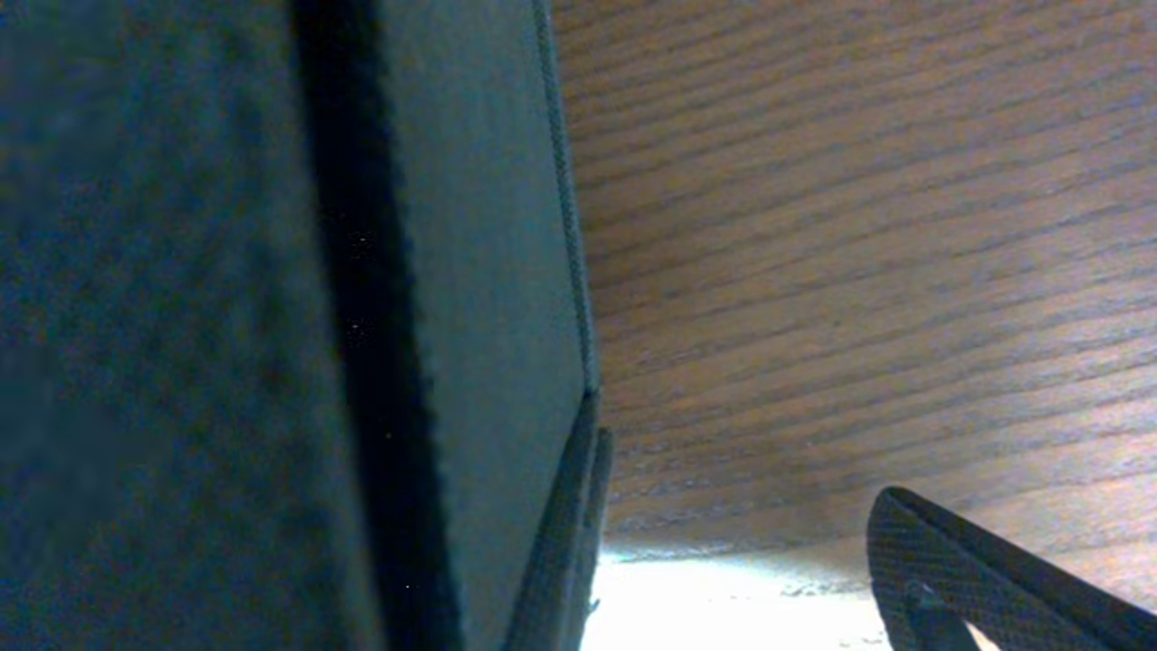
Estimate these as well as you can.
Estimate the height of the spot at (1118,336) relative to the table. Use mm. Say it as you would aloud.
zero millimetres

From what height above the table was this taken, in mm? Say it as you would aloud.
one hundred four millimetres

